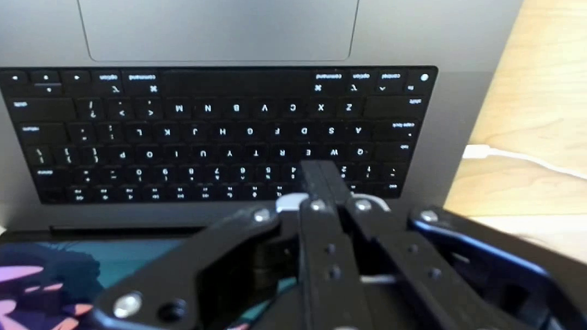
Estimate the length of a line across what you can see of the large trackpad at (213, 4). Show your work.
True span ≈ 15.8 cm
Edge pixels: (79, 4), (357, 4)
Span in the image = 357 - 79 = 278 px
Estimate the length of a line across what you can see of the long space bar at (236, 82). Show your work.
True span ≈ 9.5 cm
Edge pixels: (162, 82), (310, 82)
Span in the image = 310 - 162 = 148 px
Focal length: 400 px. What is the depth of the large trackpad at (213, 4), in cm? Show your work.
Distance = focal length × true span / span in the image = 400 × 15.8 / 278 = 22.7 cm
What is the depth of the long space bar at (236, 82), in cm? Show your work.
Distance = focal length × true span / span in the image = 400 × 9.5 / 148 = 25.7 cm
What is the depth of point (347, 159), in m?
0.294
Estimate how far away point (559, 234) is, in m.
0.356
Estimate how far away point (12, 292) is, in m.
0.268
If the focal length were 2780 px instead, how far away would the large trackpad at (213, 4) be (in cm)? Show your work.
Distance = focal length × true span / span in the image = 2780 × 15.8 / 278 = 158.0 cm
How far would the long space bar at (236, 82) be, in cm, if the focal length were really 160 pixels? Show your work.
Distance = focal length × true span / span in the image = 160 × 9.5 / 148 = 10.3 cm
